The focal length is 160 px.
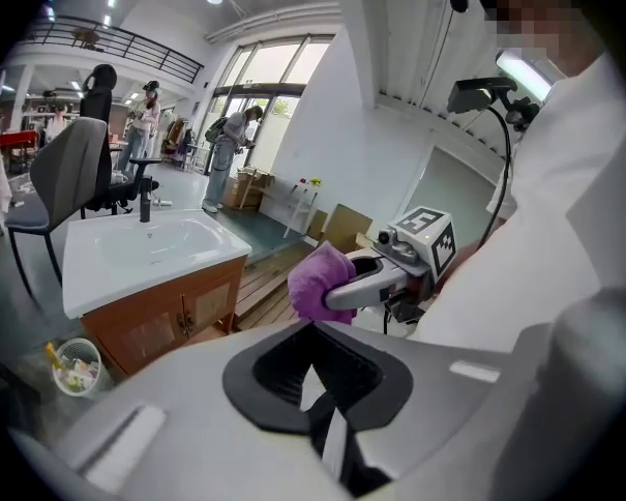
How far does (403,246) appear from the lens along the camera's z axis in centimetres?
18.7

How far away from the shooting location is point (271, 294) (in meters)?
1.36

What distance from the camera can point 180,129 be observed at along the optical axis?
293.5 cm

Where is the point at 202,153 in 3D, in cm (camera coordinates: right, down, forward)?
(-325.5, -282.9, 353.1)

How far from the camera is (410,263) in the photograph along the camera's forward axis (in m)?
0.18

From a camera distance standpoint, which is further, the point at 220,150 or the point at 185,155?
the point at 185,155

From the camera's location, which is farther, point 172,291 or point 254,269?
point 254,269

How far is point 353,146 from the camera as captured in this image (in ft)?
7.27

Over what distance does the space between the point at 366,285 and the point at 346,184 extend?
8.332ft

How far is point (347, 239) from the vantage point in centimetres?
255.5

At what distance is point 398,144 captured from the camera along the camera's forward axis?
2.00 meters

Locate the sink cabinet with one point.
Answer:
(165, 319)

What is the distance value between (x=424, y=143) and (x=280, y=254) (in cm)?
279.4

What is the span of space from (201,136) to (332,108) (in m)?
4.08

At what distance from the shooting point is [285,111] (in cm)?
276.6

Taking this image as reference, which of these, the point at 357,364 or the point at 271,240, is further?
the point at 271,240

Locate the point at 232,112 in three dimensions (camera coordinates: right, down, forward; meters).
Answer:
(-2.183, -3.743, 3.063)

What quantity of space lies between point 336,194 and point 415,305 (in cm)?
251.1
